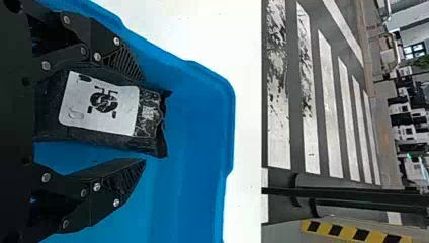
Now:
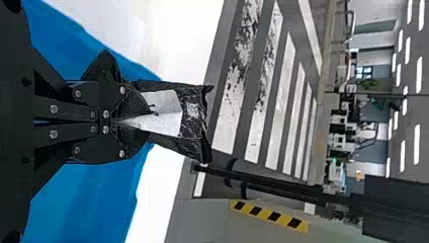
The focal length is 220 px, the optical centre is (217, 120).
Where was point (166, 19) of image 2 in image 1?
[208, 18]
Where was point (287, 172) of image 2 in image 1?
[356, 179]
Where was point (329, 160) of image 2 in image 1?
[401, 157]
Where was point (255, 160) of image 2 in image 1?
[317, 171]
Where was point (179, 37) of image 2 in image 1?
[225, 37]
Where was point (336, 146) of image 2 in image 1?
[405, 139]
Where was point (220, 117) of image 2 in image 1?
[269, 132]
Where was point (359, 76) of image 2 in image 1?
[410, 56]
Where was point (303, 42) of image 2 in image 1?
[335, 35]
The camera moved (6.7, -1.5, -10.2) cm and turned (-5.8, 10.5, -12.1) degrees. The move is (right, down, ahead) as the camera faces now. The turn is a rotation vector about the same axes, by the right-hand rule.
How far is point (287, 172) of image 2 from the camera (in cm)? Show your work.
Same point in image 1: (356, 179)
Lens distortion: small
Corrected for the turn = (356, 179) rotated by (5.8, -10.5, 12.1) degrees = (291, 173)
Disparity in x = 291 - 287 = 4 px, too small to triangulate
Estimated depth ~ 429.3 cm
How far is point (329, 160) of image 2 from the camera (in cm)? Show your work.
Same point in image 1: (401, 157)
Lens distortion: small
Corrected for the turn = (401, 157) rotated by (5.8, -10.5, 12.1) degrees = (331, 160)
Disparity in x = 331 - 329 = 2 px, too small to triangulate
Estimated depth ~ 873.2 cm
